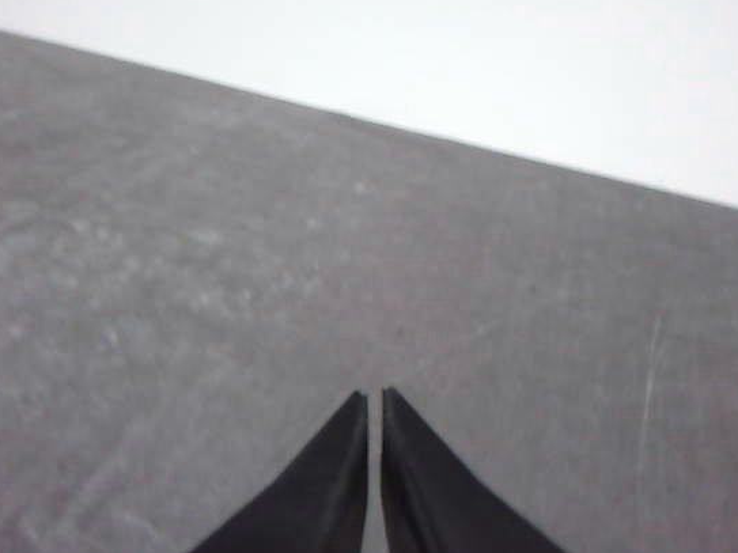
The point at 498,424 has a depth from the camera of 14.0 in.
In this photo, of the point at 369,336 and the point at 18,127, the one closer to the camera is the point at 369,336.
Relative to the camera, the point at 29,237 sits at a depth of 17.2 in.
